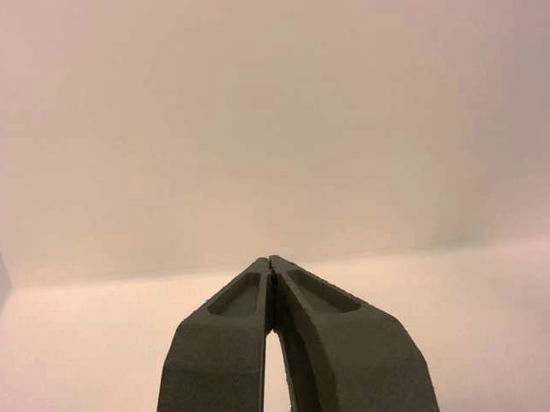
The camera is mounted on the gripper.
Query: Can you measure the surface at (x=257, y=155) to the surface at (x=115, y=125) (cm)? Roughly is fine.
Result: 19
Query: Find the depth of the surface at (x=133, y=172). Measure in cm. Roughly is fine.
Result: 51
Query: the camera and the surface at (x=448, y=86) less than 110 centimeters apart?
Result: yes
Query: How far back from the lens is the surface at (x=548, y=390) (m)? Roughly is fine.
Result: 0.52
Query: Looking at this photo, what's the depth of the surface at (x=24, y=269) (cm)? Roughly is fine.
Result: 56
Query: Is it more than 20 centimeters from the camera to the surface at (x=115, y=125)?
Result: yes
